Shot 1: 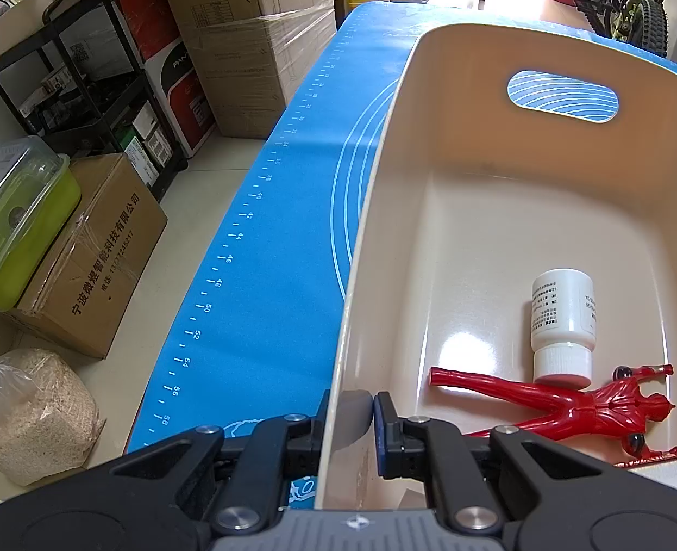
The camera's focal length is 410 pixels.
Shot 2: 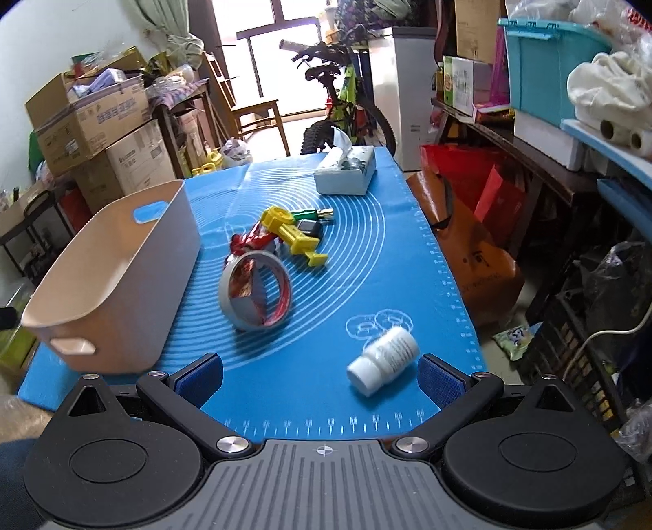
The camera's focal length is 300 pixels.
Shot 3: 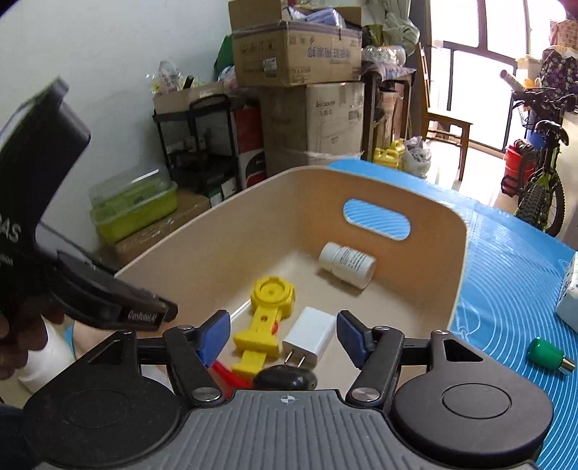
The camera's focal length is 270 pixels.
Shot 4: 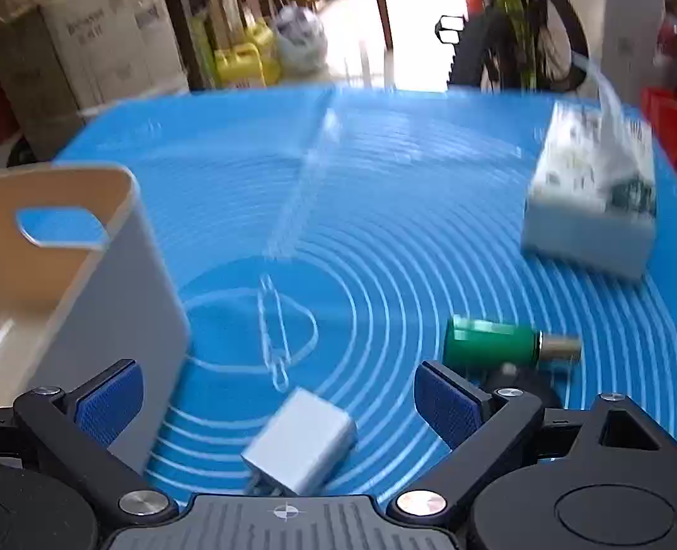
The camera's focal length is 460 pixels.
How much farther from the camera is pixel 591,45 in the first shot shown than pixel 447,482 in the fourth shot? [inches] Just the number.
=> 4.7
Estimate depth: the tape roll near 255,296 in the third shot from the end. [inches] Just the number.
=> 13.0
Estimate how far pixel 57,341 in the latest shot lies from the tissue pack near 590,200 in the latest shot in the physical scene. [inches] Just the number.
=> 11.3
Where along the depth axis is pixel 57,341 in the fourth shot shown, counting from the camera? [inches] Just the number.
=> 5.6
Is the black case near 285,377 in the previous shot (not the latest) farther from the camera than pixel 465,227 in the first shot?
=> No.
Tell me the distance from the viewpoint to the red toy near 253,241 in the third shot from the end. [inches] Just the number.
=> 14.8
